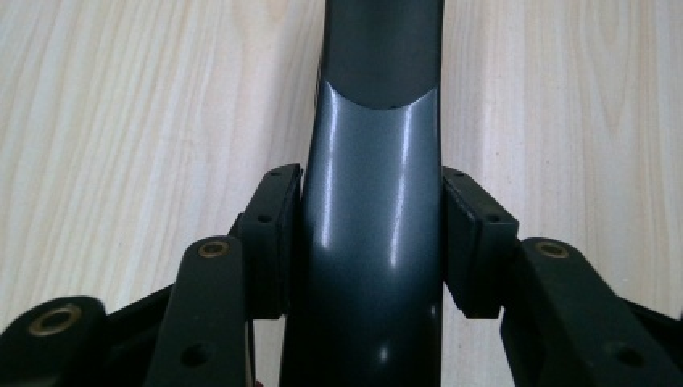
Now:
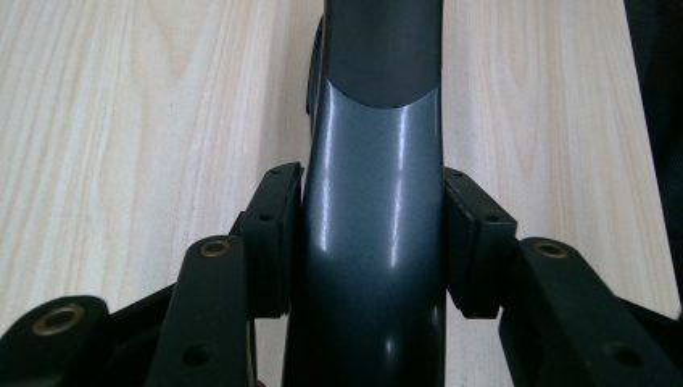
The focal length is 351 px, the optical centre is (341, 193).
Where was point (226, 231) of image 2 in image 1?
hidden
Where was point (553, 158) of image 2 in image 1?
[639, 115]
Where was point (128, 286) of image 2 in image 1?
[227, 205]
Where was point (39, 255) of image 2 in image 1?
[149, 173]
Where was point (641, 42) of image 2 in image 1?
out of view
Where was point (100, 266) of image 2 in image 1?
[202, 186]
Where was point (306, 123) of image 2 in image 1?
hidden
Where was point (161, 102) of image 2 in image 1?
[260, 43]
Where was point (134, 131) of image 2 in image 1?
[234, 68]
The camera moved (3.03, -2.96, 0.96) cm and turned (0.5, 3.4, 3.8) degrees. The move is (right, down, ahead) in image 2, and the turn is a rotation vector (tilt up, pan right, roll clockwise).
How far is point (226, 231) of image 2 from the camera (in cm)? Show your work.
Same point in image 1: hidden, so can't triangulate
Depth by eye ≈ 15.9 cm
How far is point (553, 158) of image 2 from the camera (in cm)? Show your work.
Same point in image 1: (639, 115)
Lens distortion: small
With the camera's turn undone = (639, 115) rotated by (-0.5, -3.4, -3.8) degrees = (599, 104)
Parallax in y = 104 − 158 = -54 px
Pixels from centre = 104 − 193 = -89 px
Depth = (focal length × move down − pixels from centre × move ahead) / parallax = (351 × (-2.96) − (-89) × 0.96) / (-54) = (-1038.96 − (-85.44)) / (-54) = -953.52 / (-54) = 17.7 cm
